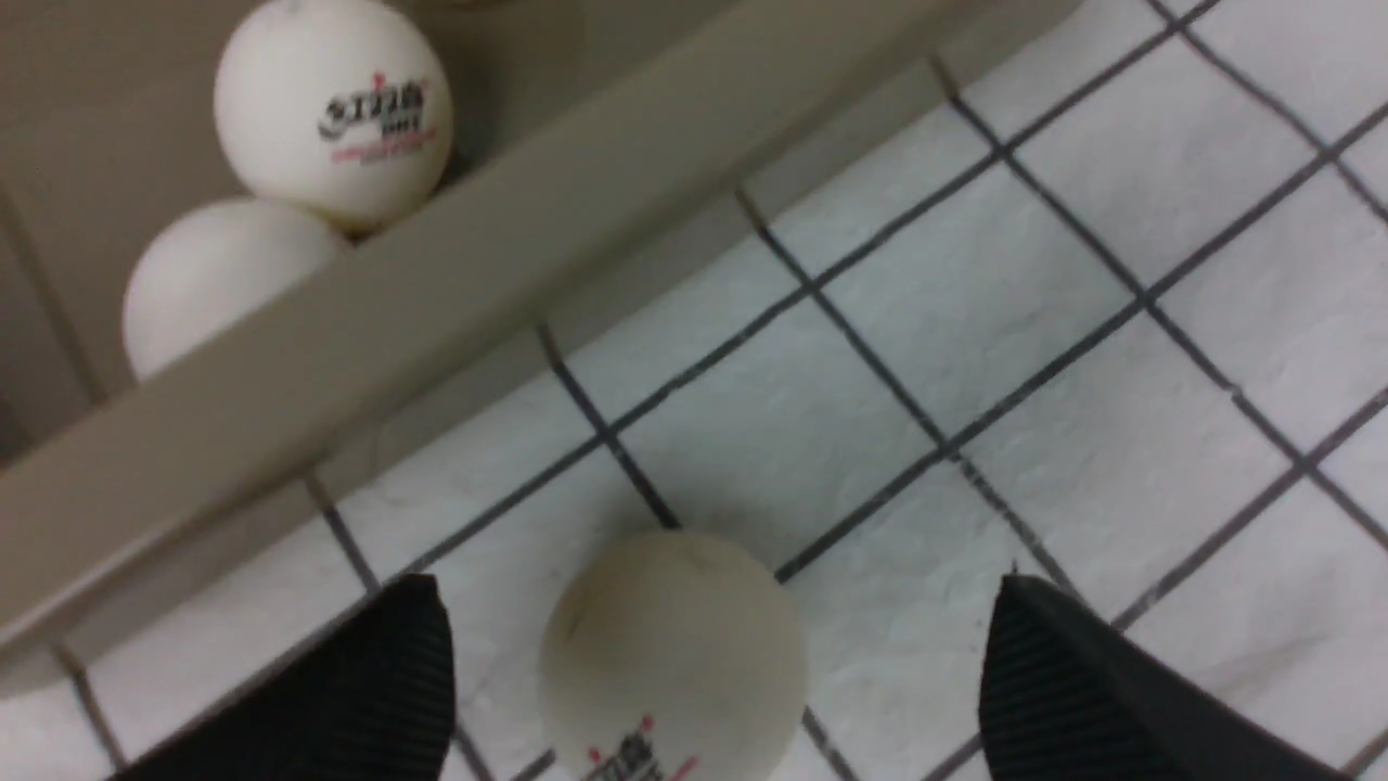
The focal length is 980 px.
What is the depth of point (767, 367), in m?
0.175
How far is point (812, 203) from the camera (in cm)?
18.7
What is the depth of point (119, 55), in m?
0.197
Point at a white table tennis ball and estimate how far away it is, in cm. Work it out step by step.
Position in the image: (672, 652)
Edge pixels: (540, 656), (804, 656)
Size in the image = 804 - 540 = 264 px
Actual size ≈ 3.7 cm
Distance = focal length × actual size / size in the image = 980 × 3.7 / 264 = 13.7 cm
